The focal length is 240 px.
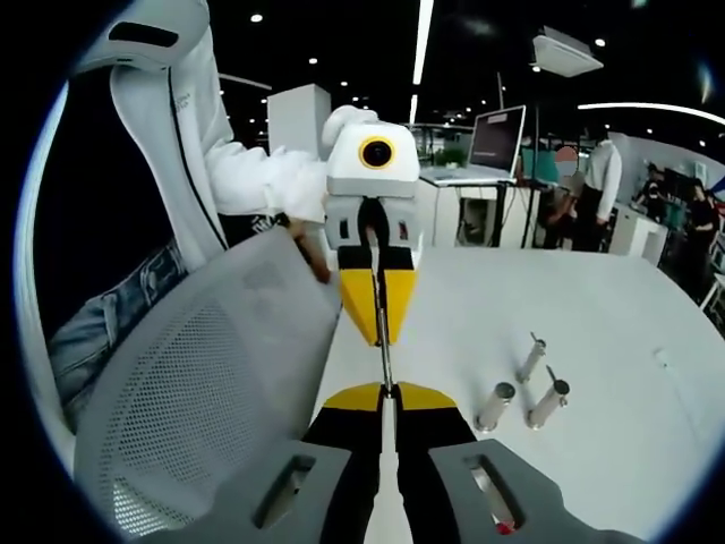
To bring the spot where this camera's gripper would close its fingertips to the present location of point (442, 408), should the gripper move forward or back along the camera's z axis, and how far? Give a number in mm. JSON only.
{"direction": "back", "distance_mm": 44}

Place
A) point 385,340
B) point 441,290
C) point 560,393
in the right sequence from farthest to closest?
point 441,290 > point 560,393 > point 385,340

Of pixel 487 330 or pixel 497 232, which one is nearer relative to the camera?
pixel 487 330

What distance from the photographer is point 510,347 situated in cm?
29.2

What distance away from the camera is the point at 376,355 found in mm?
302

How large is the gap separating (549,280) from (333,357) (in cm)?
47.6

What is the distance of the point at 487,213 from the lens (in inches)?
89.42

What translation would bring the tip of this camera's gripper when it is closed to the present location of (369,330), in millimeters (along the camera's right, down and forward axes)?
(-8, -32, 8)

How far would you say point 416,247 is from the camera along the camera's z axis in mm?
174

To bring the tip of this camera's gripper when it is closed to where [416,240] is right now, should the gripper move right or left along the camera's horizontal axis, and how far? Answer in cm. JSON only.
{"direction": "right", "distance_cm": 2.5}

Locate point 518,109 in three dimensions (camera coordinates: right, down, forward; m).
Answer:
(0.427, -0.509, 0.500)

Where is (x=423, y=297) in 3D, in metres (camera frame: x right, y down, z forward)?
(0.080, 0.035, 0.412)

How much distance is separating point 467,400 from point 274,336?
0.783ft

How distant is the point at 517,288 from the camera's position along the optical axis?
42.0 cm

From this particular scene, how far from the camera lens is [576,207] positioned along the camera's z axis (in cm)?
150.8

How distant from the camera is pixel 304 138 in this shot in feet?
12.554

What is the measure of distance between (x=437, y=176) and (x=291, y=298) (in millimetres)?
608

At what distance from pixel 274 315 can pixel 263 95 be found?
5.279 m

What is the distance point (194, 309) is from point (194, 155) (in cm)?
18.3

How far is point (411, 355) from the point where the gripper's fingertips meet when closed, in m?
0.183

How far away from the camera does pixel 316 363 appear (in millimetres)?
307

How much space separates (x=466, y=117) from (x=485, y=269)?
496.7 cm

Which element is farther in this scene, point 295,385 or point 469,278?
point 469,278

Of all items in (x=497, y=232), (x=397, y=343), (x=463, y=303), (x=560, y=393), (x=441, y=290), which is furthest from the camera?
(x=497, y=232)

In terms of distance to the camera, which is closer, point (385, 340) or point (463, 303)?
point (385, 340)

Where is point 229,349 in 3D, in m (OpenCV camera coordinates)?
(-0.151, 0.074, 0.204)

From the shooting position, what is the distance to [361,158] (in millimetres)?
169
